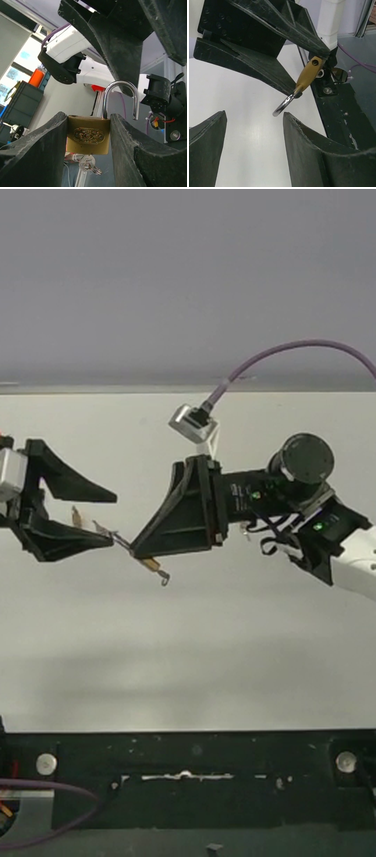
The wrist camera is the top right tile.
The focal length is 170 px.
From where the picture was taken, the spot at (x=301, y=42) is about 0.145 m away.
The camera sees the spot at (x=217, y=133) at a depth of 0.115 m.
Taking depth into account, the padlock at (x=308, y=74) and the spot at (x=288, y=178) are 0.362 m apart.
